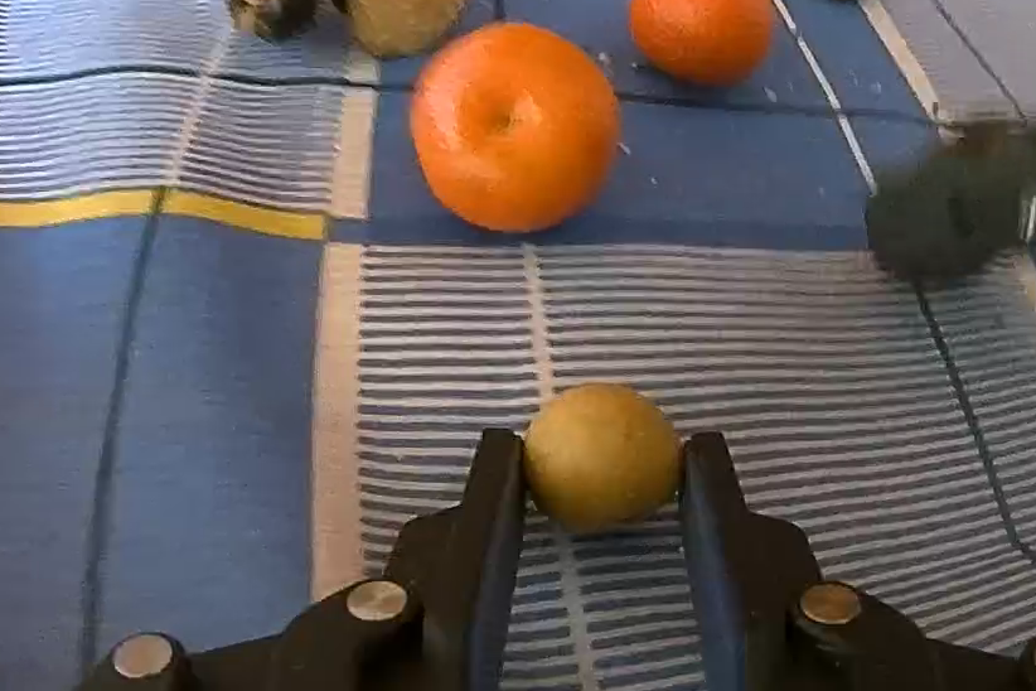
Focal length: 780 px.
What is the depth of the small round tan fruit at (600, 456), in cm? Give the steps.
Physical size ≈ 2.2 cm
Endpoints: (577, 386), (623, 522)
Apparent size = √((623 - 577)² + (522 - 386)²) = 144 px
Depth = focal length × physical size / apparent size = 780 × 2.2 / 144 = 11.9 cm
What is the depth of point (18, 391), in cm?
11.2
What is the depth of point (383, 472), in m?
0.123
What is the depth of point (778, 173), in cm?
19.2
